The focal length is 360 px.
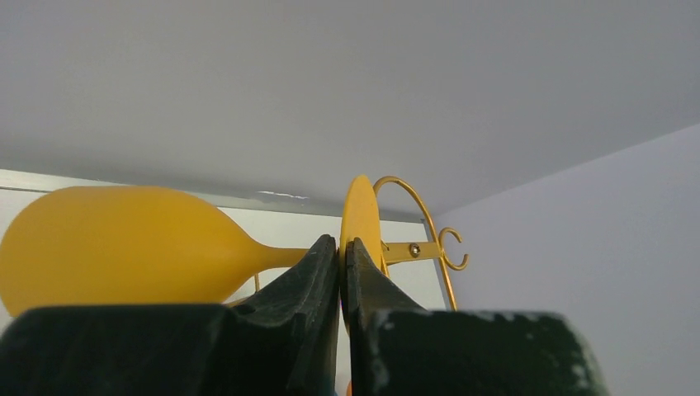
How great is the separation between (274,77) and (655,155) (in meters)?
0.77

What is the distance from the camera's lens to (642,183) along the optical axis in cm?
70.7

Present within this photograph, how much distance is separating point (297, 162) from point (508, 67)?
281mm

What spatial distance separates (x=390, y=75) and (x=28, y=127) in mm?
332

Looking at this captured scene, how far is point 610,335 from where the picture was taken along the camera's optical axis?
717 mm

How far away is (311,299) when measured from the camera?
0.08 metres

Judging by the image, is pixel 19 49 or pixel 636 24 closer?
pixel 19 49

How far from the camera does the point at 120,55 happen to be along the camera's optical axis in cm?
26.1

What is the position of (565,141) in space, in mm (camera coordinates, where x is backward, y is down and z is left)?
(-613, -105, -363)

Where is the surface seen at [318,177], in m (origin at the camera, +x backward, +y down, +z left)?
(-0.558, -0.038, 0.057)

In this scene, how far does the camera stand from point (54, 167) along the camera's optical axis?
388 millimetres

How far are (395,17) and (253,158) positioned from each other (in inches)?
10.27

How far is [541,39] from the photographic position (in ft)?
1.11

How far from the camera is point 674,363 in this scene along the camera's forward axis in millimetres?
655

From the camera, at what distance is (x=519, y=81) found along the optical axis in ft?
1.30

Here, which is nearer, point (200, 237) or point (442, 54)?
point (200, 237)

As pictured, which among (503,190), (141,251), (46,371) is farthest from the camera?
(503,190)

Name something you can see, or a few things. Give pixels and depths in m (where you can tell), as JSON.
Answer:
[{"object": "yellow wine glass", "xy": [124, 247]}, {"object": "rack", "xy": [399, 251], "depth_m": 0.230}]
